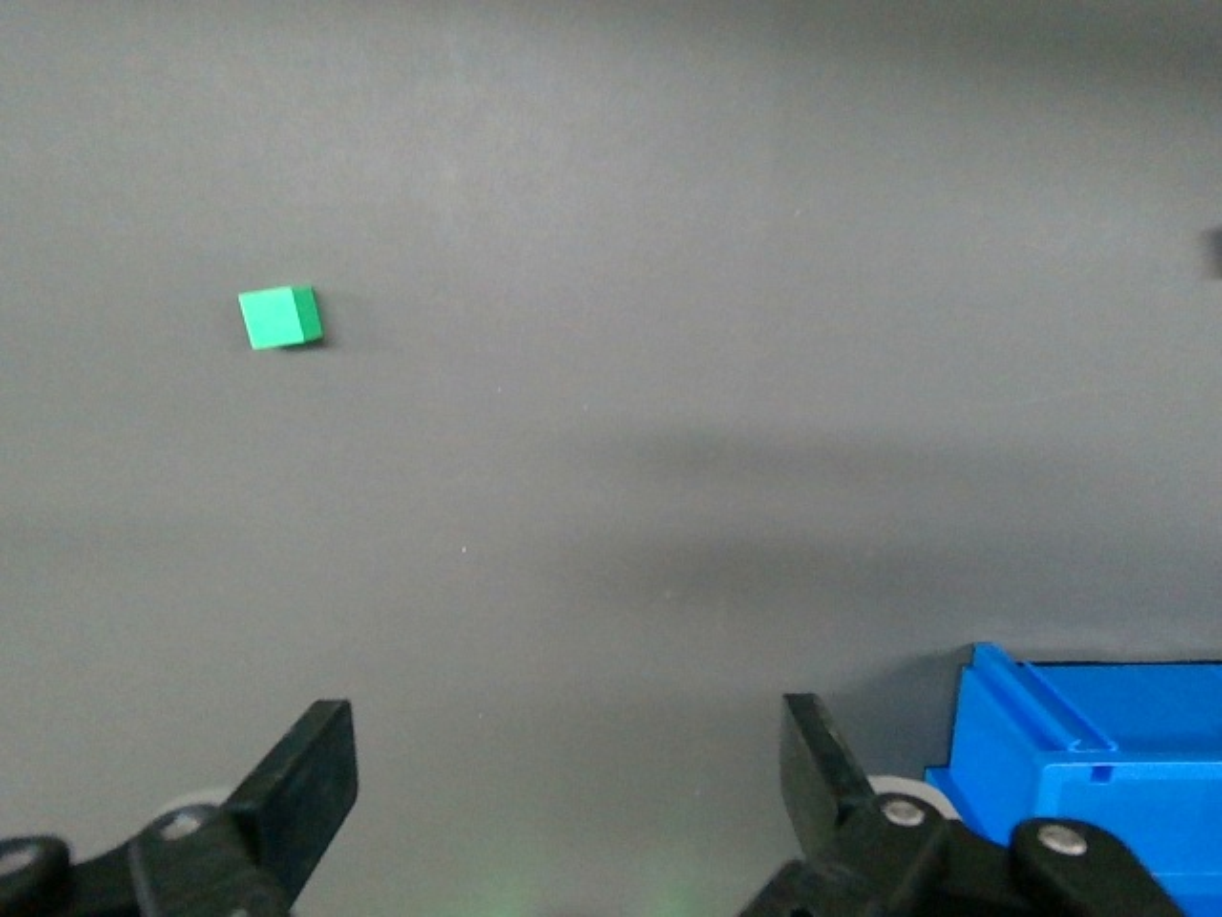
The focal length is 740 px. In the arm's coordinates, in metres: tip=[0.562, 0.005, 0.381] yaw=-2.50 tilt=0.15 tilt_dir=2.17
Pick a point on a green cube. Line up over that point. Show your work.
Green cube: pixel (281, 316)
Spot straight below the gripper: (605, 430)
Error right in the picture ≈ -0.211 m
Error up in the picture ≈ 0.087 m
Picture right, in the arm's axes = (cos(yaw), sin(yaw)) = (cos(-2.50), sin(-2.50)) = (-0.801, -0.598)
Picture up, in the arm's axes = (-sin(yaw), cos(yaw)) = (0.598, -0.801)
Move = error right × picture right + error up × picture up = -0.211 × (-0.801, -0.598) + 0.087 × (0.598, -0.801) = (0.221, 0.056) m
Goal = tip + move = (0.562, 0.005) + (0.221, 0.056) = (0.783, 0.061) m
Distance to move = √(0.221² + 0.056²) = 0.228 m
Lined up already (within 0.02 m)? 0.228 ≥ 0.02, so no
